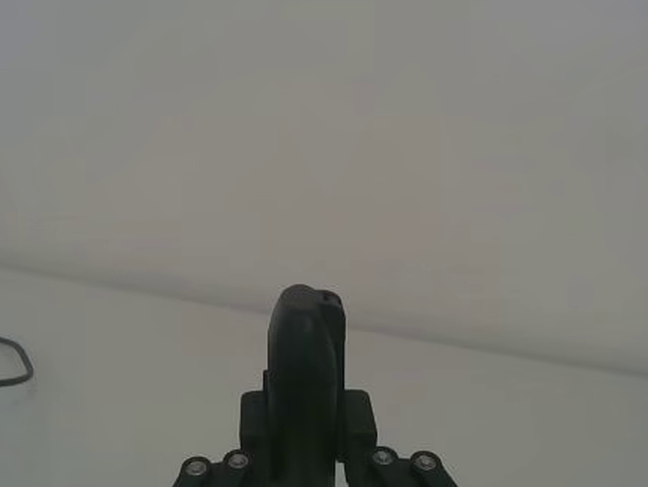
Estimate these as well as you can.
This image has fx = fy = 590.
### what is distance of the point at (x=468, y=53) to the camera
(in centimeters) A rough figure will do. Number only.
45

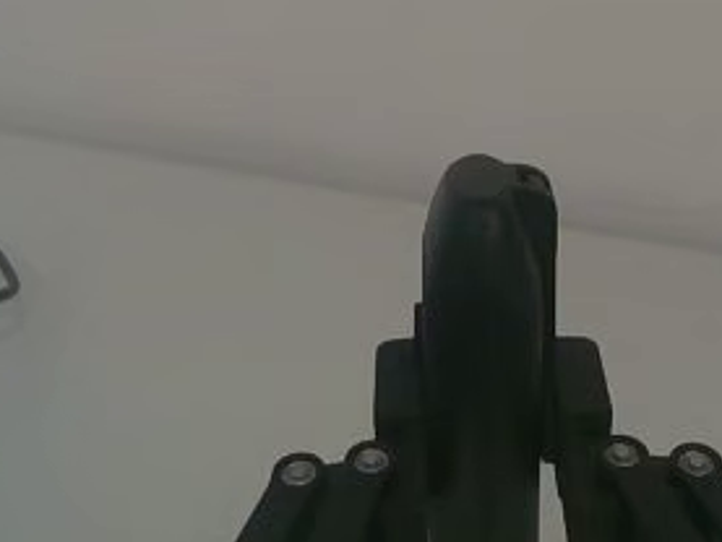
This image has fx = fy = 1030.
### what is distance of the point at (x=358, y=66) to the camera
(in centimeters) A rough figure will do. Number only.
55

